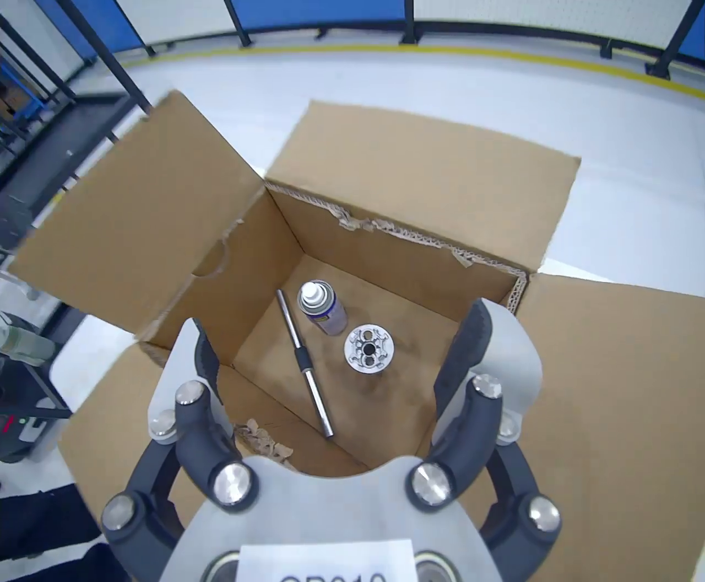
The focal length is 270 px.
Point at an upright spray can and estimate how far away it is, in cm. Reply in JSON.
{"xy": [321, 307], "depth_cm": 29.6}
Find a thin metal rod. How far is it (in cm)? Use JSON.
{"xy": [305, 363], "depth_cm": 36.5}
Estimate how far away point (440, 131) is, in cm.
27.2
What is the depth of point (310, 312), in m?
0.298
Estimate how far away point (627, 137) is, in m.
1.179
